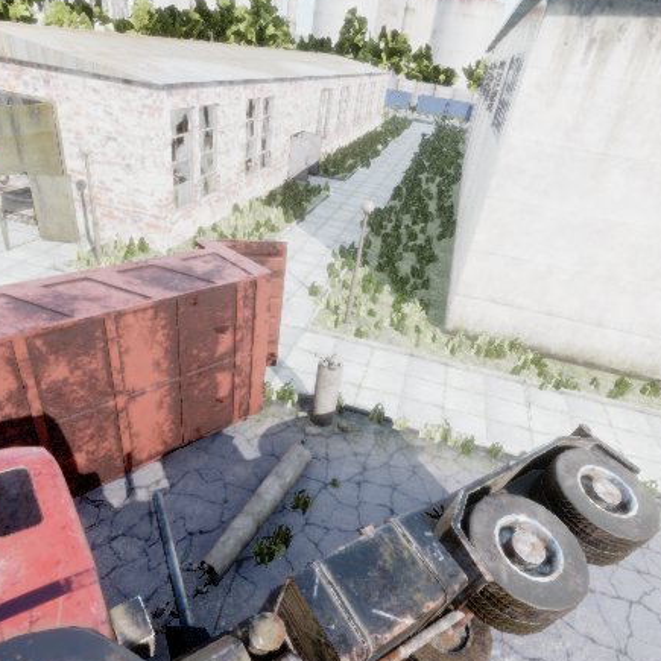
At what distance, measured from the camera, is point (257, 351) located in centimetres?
928

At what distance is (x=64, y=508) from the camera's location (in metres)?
3.78

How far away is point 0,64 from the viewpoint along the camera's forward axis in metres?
15.7

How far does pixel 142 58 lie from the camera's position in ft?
58.1

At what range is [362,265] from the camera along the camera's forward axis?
18.4 metres

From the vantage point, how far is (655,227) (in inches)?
481

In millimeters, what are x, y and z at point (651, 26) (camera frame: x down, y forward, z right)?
(-6005, 10807, 6429)

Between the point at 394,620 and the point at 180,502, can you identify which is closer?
the point at 394,620

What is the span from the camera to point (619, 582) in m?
7.61

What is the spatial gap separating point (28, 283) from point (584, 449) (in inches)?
314

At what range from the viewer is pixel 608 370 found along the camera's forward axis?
548 inches

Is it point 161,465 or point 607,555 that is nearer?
point 607,555

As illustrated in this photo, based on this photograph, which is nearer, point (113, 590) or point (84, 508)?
point (113, 590)

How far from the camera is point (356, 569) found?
12.5ft

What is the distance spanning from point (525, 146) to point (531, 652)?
34.9 feet

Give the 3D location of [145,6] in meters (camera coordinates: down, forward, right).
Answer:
(-24.99, 41.31, -14.62)

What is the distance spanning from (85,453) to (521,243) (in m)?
11.3

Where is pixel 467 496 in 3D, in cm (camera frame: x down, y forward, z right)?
(175, 496, 143)

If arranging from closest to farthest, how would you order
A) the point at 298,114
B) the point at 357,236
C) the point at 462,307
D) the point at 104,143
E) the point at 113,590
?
the point at 113,590 → the point at 462,307 → the point at 104,143 → the point at 357,236 → the point at 298,114

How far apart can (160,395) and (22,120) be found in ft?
38.5

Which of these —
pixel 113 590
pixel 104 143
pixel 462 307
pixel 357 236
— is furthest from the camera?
pixel 357 236

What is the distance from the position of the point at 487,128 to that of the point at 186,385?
57.8 feet

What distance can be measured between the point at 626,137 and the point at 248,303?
9371mm
